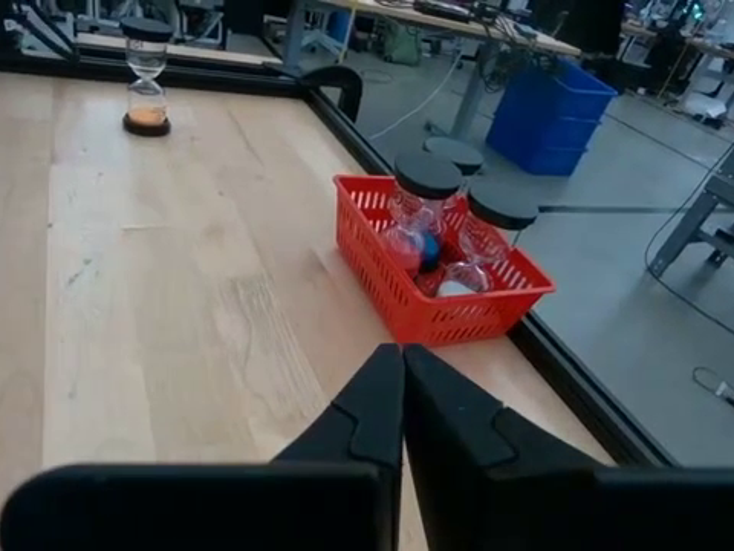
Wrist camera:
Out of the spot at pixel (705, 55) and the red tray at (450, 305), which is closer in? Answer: The red tray at (450, 305)
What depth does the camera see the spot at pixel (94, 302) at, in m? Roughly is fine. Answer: 0.30 m
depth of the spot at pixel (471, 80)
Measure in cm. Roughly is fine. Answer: 280 cm
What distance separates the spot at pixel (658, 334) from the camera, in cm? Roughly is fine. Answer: 198 cm
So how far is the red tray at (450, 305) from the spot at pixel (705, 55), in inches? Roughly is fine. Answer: 241 in
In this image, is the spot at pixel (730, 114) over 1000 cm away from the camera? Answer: No
